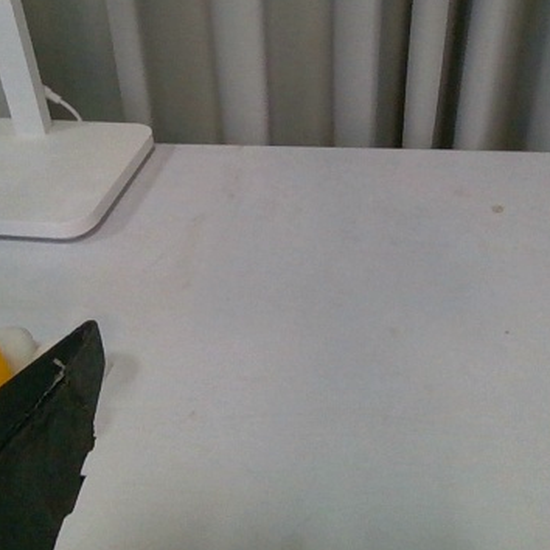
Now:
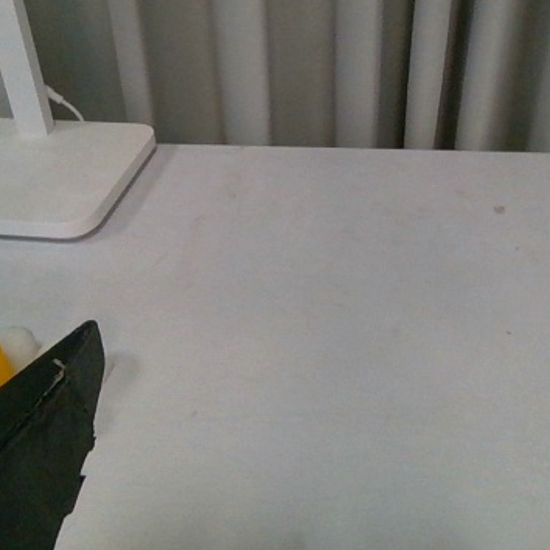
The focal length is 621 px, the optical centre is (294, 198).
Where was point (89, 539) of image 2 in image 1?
[87, 540]
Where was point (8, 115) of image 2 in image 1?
[6, 115]
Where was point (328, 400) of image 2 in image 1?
[327, 399]
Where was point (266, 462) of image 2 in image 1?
[264, 462]
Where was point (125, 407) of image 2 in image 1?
[123, 408]
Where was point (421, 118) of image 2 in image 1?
[420, 118]
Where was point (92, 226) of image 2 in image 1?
[90, 226]
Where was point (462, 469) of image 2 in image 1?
[460, 469]
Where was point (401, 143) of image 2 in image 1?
[399, 143]
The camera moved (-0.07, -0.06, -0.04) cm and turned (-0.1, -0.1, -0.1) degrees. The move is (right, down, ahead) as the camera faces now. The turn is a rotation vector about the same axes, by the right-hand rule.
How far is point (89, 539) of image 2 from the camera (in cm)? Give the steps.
Same point in image 1: (87, 540)
Lens distortion: small
Without the rotation = (87, 540) rotated by (0.1, 0.1, 0.1) degrees = (88, 538)
Shift in x = 88 − 89 = -1 px, too small to triangulate
Depth by eye ≈ 24.5 cm
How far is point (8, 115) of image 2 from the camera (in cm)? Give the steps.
Same point in image 1: (6, 115)
Lens distortion: small
Without the rotation = (6, 115) rotated by (0.1, 0.1, 0.1) degrees = (7, 113)
Shift in y = 113 − 115 = -2 px, too small to triangulate
Depth by eye ≈ 58.9 cm
